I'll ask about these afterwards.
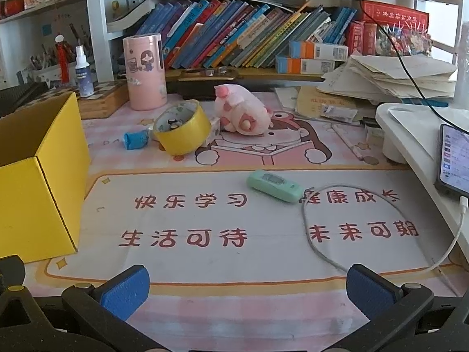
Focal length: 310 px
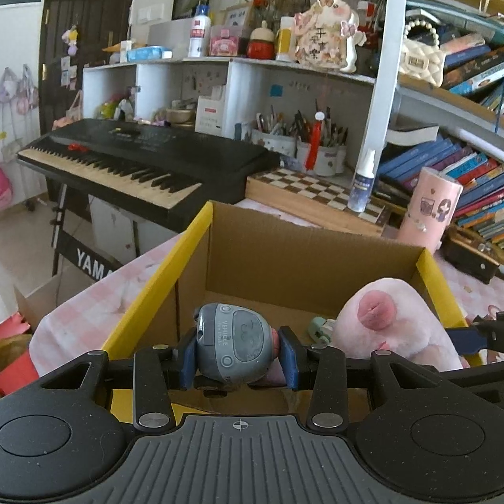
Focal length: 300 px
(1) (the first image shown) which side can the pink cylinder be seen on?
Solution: left
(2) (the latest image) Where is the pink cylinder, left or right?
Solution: right
